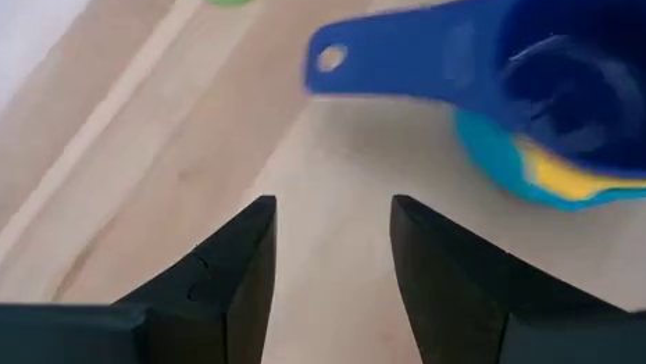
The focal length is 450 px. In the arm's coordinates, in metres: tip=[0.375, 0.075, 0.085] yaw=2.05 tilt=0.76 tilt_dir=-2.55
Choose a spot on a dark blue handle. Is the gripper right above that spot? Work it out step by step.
Dark blue handle: at (390, 38)
Spot straight below the gripper: (336, 260)
Error right in the image ~ 0.022 m
Error up in the image ~ 0.069 m
Image right, in the arm's axes = (cos(yaw), sin(yaw)) = (cos(2.05), sin(2.05)) = (-0.461, 0.887)
Image up, in the arm's axes = (-sin(yaw), cos(yaw)) = (-0.887, -0.461)
Move = error right * image right + error up * image up = 0.022 * (-0.461, 0.887) + 0.069 * (-0.887, -0.461) = (-0.071, -0.012) m
Goal = tip + move = (0.375, 0.075) + (-0.071, -0.012) = (0.304, 0.063) m
Length of the move = sqrt((-0.071)**2 + (-0.012)**2) = 0.072 m
Lined up (within 0.02 m)? 0.072 >= 0.02, so no
